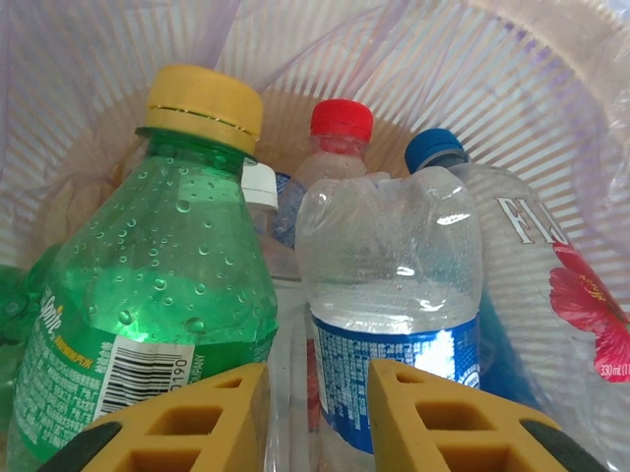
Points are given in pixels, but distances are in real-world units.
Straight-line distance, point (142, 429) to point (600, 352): 5.2 inches.
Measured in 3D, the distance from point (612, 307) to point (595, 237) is 3.5 inches.
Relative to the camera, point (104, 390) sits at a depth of 3.5 inches.
